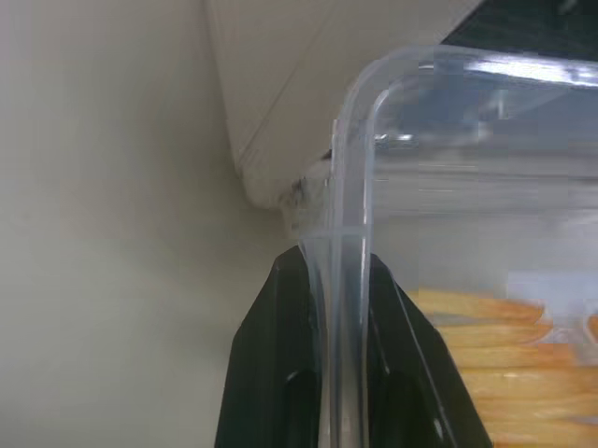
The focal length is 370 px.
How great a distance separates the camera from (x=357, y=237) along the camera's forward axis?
80 mm

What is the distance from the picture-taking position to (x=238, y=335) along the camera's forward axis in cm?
6.8

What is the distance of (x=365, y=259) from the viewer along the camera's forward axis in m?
0.08

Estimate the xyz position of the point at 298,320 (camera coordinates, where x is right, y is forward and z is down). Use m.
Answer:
(0.000, 0.065, 0.017)

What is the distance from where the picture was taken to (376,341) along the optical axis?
2.51 inches

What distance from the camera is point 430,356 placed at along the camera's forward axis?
2.47 inches

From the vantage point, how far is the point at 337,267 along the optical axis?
0.08 m

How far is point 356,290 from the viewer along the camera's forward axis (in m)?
0.07

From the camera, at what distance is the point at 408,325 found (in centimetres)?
6.6

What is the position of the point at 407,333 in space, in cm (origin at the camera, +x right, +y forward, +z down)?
(1.9, 6.5, 1.9)

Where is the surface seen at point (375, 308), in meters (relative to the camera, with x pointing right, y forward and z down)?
(0.014, 0.069, 0.016)

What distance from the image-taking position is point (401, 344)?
6.3cm
